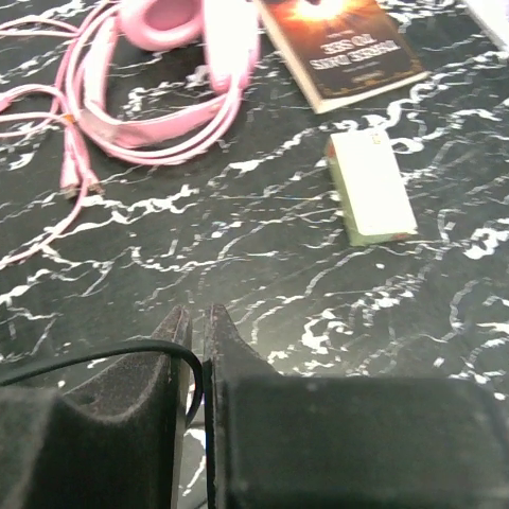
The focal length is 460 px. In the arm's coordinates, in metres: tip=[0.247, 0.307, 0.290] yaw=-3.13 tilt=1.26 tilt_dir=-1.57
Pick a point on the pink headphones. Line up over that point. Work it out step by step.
Pink headphones: at (158, 23)
Spot straight below the gripper: (201, 398)
Error right in the image ≈ -0.048 m
Error up in the image ≈ 0.383 m
Image right, in the arm's axes = (cos(yaw), sin(yaw)) = (cos(-3.13), sin(-3.13)) = (-1.000, -0.012)
Image up, in the arm's axes = (-sin(yaw), cos(yaw)) = (0.012, -1.000)
Move = error right × image right + error up × image up = -0.048 × (-1.000, -0.012) + 0.383 × (0.012, -1.000) = (0.053, -0.382) m
Target = tip + move = (0.247, 0.307) + (0.053, -0.382) = (0.300, -0.075) m
Length of the move = √(0.053² + (-0.382)²) = 0.386 m
Lined up already (within 0.02 m)? 0.386 ≥ 0.02, so no
